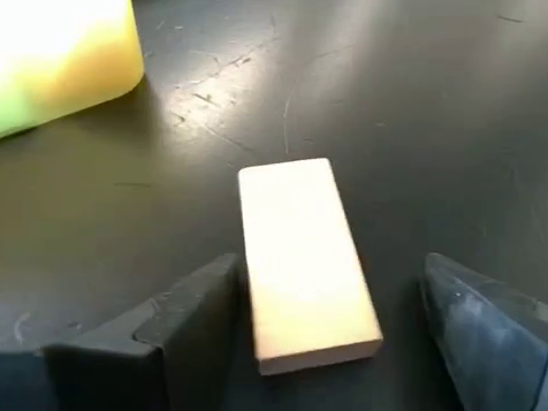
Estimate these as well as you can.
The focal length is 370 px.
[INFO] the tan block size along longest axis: 5.8cm
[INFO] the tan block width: 2.8cm
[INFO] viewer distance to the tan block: 9.5cm
